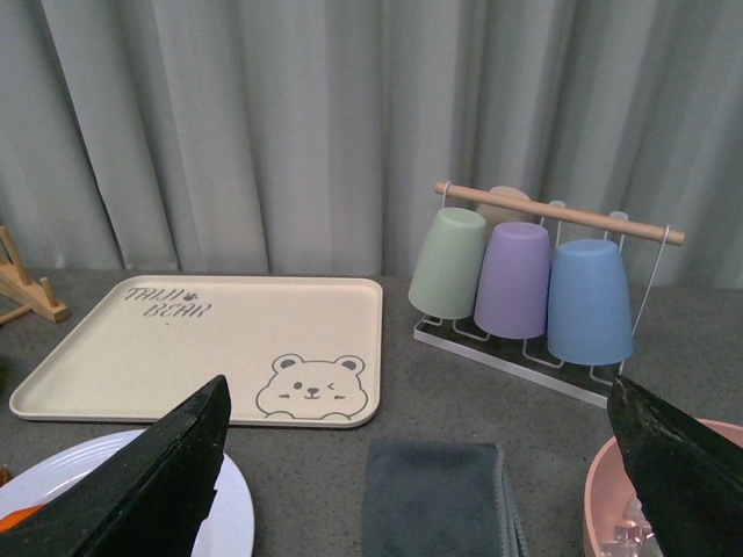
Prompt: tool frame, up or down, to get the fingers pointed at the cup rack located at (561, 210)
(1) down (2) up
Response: (1) down

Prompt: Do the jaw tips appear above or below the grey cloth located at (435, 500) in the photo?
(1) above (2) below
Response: (1) above

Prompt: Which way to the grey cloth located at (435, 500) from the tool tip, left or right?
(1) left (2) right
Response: (2) right

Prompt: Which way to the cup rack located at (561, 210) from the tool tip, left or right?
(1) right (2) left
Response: (1) right

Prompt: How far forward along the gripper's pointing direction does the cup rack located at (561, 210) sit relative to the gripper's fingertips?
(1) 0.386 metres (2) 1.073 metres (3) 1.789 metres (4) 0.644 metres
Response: (1) 0.386 metres

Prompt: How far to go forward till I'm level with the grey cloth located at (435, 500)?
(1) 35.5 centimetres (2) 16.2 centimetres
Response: (2) 16.2 centimetres

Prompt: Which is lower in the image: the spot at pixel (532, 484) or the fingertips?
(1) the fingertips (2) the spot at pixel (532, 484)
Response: (2) the spot at pixel (532, 484)

